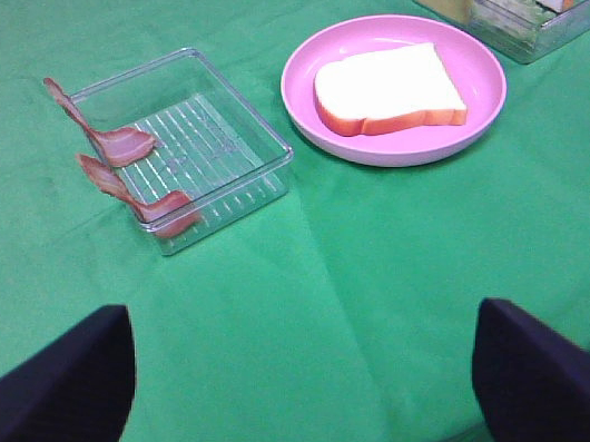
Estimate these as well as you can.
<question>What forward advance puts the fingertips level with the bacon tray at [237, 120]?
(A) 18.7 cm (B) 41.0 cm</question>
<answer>B</answer>
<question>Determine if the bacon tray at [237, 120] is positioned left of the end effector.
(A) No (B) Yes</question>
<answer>B</answer>
